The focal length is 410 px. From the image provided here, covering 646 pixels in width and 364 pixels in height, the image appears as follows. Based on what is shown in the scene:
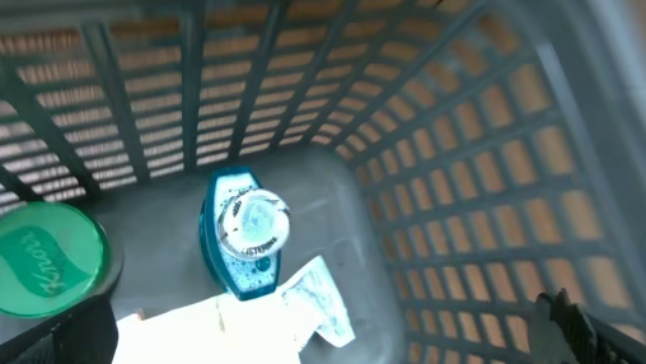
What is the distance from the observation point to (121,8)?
144 millimetres

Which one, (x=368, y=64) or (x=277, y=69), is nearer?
(x=277, y=69)

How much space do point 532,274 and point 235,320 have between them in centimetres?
20.4

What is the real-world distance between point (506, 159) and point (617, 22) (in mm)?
86

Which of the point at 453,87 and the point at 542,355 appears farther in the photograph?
the point at 453,87

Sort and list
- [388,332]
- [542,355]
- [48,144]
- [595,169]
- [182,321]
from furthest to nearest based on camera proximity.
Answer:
[388,332] → [182,321] → [48,144] → [595,169] → [542,355]

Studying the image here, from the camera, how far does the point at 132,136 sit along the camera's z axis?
24.8 cm

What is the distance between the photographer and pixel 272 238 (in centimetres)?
19.4

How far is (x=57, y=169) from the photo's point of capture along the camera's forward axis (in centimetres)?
25.3

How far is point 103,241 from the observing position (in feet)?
0.821

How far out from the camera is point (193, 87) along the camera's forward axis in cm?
21.6

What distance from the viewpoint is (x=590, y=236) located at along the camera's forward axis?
206mm

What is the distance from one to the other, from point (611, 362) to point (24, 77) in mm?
203

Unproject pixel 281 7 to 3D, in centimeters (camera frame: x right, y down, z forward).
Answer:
(-1.8, -7.6, 17.6)

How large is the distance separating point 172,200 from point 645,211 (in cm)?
31.3

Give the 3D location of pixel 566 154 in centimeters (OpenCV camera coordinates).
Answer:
(12.3, -1.4, 20.6)

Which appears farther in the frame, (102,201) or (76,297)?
(102,201)

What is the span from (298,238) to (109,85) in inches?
8.62

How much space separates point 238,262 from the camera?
8.26 inches

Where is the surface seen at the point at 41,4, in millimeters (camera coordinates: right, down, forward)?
(-90, -57, 130)

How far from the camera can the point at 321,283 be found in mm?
360

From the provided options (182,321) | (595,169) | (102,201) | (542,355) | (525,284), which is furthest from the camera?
(102,201)

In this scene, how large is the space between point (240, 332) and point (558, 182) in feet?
0.763
